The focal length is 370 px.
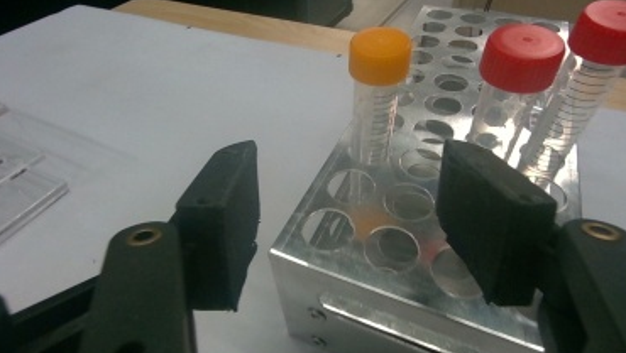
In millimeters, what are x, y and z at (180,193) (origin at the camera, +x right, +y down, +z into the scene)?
(-91, 12, 254)

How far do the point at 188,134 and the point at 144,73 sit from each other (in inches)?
4.84

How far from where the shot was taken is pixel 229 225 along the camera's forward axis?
7.9 centimetres

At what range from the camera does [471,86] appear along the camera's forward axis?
7.82 inches

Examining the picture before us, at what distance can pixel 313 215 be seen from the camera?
0.460 ft

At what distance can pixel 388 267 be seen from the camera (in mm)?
123

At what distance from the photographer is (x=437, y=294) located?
0.377ft

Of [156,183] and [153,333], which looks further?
[156,183]

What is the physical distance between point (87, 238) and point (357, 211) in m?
0.182

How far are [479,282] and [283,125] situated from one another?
236 millimetres

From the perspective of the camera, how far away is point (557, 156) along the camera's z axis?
144 millimetres

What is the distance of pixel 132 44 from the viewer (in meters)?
0.420

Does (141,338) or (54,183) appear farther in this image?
(54,183)

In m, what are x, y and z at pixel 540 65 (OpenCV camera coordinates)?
(0.062, -0.030, 0.098)

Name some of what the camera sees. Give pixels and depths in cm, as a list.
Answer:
- perforated metal rack [388, 249]: 12.9 cm

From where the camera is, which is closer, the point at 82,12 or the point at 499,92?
the point at 499,92

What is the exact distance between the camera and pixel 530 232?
7.1cm

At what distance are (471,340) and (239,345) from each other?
0.371 feet
